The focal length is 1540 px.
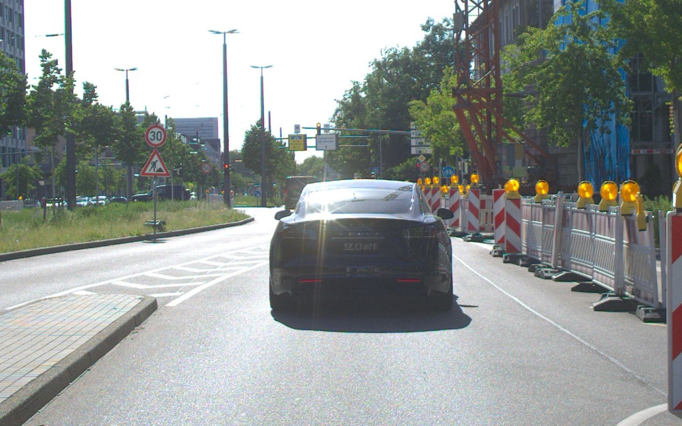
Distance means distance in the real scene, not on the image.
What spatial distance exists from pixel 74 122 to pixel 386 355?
4167cm

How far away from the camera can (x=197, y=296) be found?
1889 cm

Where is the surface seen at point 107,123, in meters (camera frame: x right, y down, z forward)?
(-9.50, -3.61, 62.62)

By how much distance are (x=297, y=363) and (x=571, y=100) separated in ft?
104

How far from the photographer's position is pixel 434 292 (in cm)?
1559

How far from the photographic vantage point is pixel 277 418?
9.57 metres

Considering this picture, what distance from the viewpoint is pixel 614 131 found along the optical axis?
5156 centimetres

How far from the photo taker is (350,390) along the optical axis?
35.1 ft

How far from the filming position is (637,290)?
56.0 feet

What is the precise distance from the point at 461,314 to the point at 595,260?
520 centimetres

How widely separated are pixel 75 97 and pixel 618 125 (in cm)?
1939

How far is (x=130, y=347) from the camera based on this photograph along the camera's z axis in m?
13.4

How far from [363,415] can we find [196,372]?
2336mm

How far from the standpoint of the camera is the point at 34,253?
2848 cm

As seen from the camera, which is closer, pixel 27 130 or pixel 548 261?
pixel 548 261

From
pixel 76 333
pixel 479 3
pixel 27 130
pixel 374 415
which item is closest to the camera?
pixel 374 415

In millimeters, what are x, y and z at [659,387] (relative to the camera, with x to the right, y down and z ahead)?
(2230, 1218, 10831)

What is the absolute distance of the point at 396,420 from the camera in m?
9.47

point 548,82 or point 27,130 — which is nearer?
point 27,130

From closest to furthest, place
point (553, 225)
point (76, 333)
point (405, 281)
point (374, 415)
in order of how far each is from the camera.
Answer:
1. point (374, 415)
2. point (76, 333)
3. point (405, 281)
4. point (553, 225)

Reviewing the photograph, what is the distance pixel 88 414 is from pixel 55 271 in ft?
47.1

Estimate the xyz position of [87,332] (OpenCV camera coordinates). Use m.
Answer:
(-2.20, 1.03, 13.42)
